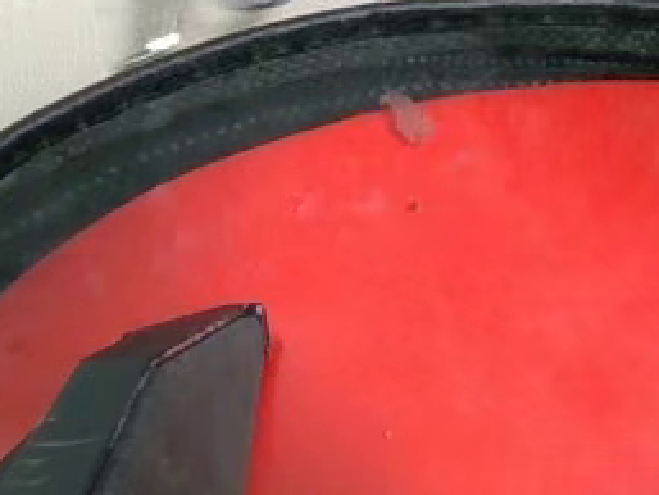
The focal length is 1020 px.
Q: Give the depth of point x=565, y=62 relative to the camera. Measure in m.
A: about 0.112 m
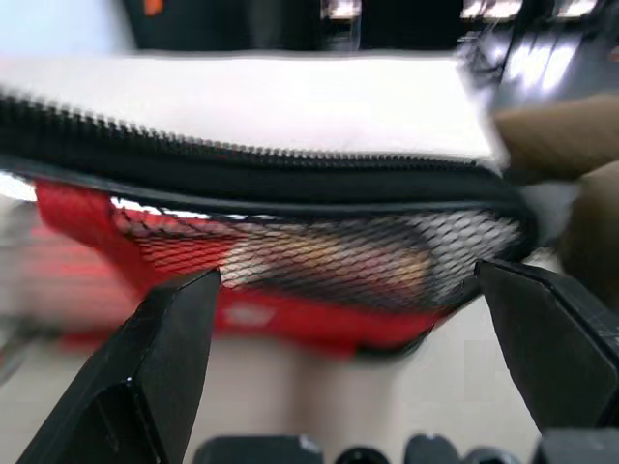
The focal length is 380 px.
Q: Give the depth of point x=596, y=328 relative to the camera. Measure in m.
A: about 0.064 m
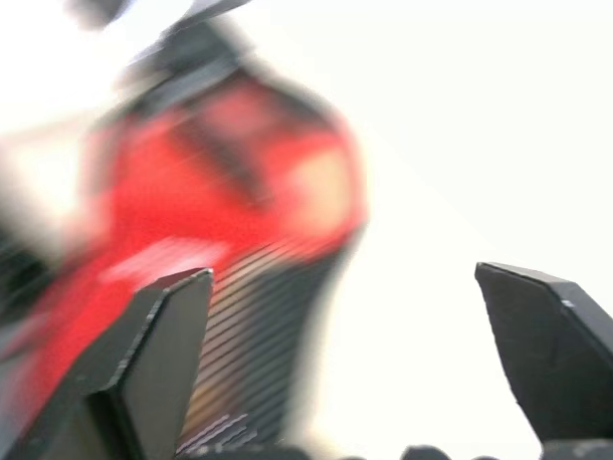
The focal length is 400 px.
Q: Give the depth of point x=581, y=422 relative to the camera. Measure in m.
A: about 0.069 m
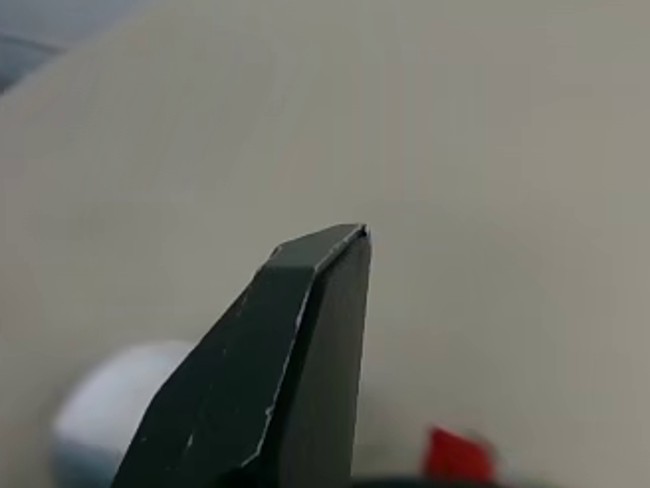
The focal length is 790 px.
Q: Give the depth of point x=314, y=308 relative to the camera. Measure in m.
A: about 0.076 m
